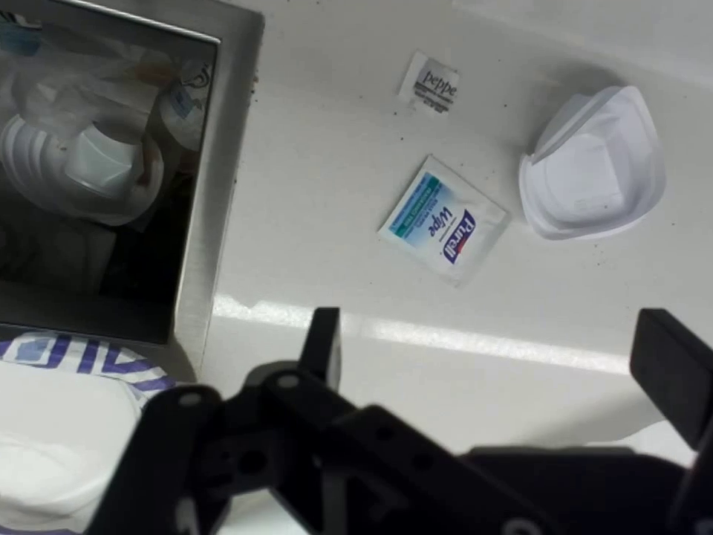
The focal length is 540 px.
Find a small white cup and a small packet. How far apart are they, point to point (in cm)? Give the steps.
Small white cup: at (590, 171), depth ≈ 29.8 cm
Small packet: at (430, 86), depth ≈ 28.6 cm
Difference in the image plane ≈ 9.8 cm
Depth difference = 29.8 - 28.6 = 1.2 cm
Total distance = √(difference in the image plane² + depth difference²) = √(9.8² + 1.2²) = 9.9 cm
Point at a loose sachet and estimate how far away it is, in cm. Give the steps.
Pixel: (446, 221)
Opposite edges: (402, 193), (489, 250)
Span in the image = √((489 - 402)² + (250 - 193)²) = 104 px
Real span ≈ 6.1 cm
Distance = focal length · real span / span in the image = 540 · 6.1 / 104 = 31.7 cm
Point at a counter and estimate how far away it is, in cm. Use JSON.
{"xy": [321, 148], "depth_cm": 27.9}
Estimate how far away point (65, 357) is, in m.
0.23
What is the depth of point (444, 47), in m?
0.28
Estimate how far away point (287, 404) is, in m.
0.11
